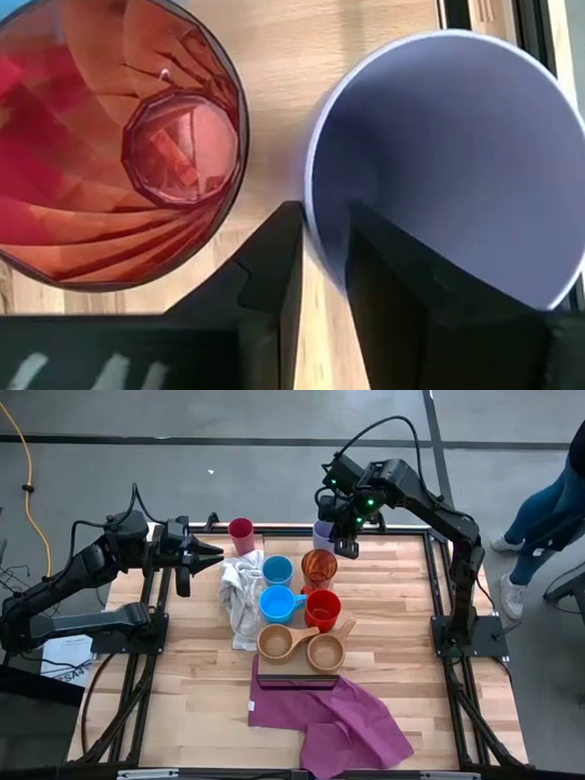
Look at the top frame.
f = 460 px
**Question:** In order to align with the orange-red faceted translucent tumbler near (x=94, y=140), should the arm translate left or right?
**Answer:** left

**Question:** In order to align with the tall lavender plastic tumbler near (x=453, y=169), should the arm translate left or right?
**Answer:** right

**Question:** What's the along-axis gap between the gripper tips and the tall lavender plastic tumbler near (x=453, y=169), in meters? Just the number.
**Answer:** 0.042

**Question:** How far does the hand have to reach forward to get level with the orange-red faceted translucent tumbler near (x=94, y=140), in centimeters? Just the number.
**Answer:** 9.6

